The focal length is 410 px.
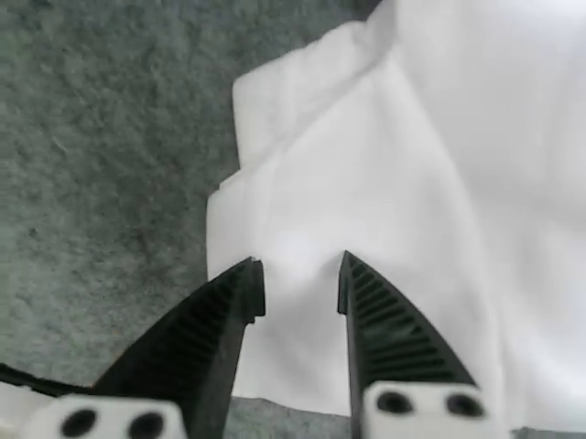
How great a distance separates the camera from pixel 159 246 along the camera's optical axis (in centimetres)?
12.9

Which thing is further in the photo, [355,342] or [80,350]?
[80,350]

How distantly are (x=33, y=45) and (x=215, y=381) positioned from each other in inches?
3.63

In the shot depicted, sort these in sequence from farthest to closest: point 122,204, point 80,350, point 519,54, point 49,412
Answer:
point 80,350
point 122,204
point 519,54
point 49,412

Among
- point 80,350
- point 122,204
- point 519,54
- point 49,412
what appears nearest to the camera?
point 49,412

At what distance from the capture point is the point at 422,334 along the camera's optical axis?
9.4 centimetres

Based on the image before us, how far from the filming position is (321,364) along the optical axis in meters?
0.149

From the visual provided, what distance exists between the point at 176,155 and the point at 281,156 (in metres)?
0.029

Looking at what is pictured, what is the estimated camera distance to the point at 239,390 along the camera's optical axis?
15.7 centimetres

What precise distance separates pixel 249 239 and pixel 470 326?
78 millimetres

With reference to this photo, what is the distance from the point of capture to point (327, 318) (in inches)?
5.42

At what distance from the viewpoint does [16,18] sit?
0.327 ft

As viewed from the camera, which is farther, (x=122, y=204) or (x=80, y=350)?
(x=80, y=350)

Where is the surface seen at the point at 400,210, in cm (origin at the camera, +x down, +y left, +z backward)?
(-0.1, -3.3, -12.1)

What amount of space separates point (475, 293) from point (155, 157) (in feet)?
0.347

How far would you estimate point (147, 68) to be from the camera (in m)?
0.104

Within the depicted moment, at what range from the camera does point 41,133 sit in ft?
0.370

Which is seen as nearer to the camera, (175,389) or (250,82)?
(175,389)

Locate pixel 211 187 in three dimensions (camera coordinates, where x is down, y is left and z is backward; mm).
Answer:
(-8, 22, -119)

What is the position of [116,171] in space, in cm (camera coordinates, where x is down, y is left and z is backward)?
(-1.2, 4.8, -11.8)

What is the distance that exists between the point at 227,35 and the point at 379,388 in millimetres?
85

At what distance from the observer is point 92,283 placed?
13.6 centimetres
